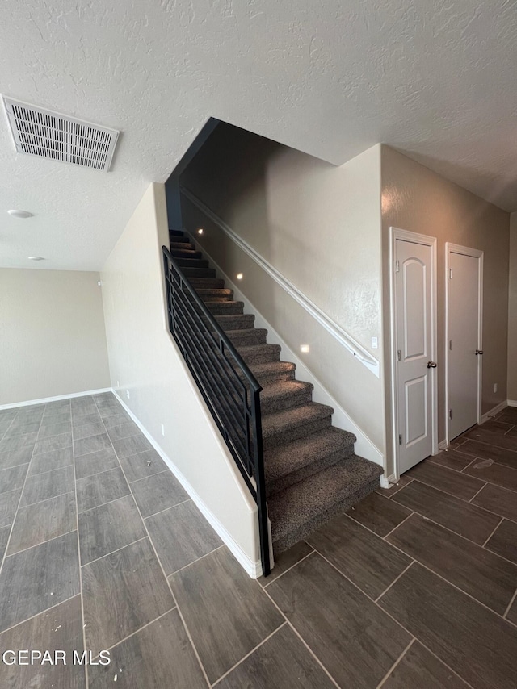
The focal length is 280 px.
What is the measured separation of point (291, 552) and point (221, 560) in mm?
431

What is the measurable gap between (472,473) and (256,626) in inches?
86.9

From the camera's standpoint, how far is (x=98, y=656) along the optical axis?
123 cm

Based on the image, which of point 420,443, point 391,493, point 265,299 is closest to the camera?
point 391,493

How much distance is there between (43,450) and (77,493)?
137 centimetres

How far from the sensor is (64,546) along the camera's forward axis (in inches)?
73.8

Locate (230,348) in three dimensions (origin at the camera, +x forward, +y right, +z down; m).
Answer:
(1.70, -0.17, 0.02)

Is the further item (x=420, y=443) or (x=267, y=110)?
(x=420, y=443)

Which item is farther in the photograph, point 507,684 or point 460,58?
point 460,58

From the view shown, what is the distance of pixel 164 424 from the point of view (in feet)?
9.29

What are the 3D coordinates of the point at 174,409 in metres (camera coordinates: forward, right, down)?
(2.47, -0.74, 0.58)

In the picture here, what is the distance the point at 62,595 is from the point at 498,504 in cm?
290

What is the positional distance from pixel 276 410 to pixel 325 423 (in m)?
0.49

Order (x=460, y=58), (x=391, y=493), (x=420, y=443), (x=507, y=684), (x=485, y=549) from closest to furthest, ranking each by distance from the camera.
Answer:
(x=507, y=684) < (x=460, y=58) < (x=485, y=549) < (x=391, y=493) < (x=420, y=443)

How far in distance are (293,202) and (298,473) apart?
8.40 feet

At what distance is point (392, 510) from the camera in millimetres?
2025

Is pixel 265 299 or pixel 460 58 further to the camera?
pixel 265 299

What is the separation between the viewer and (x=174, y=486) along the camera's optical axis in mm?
2510

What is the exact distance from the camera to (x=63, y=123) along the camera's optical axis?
1573mm

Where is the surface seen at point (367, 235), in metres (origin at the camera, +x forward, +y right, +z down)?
(2.17, 0.86, -0.86)

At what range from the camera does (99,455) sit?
3186 mm

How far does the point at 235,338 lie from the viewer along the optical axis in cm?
316

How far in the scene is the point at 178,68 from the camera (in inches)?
50.6
